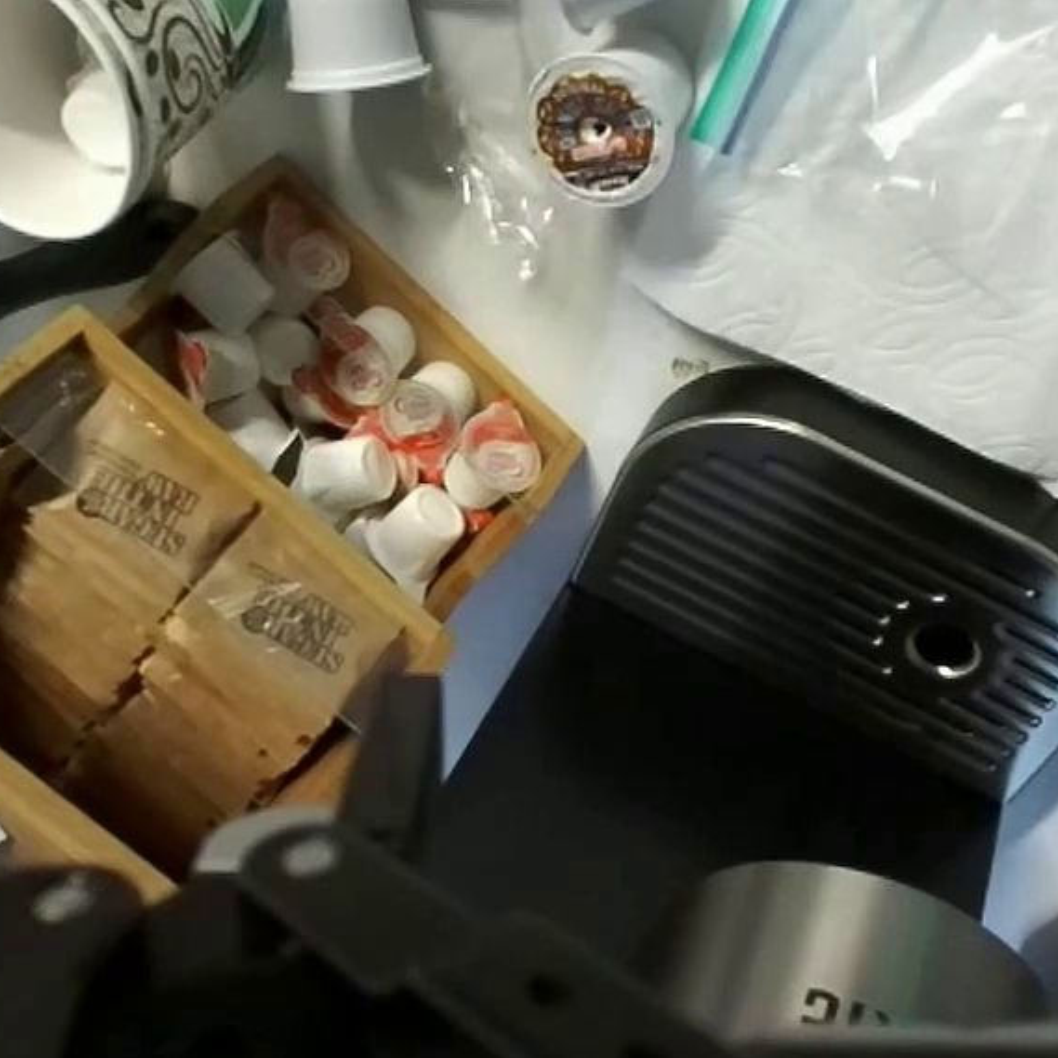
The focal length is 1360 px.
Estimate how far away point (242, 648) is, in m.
0.44
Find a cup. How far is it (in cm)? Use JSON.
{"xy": [354, 41], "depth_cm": 45.5}
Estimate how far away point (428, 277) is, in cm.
55.0
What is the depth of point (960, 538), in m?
0.49
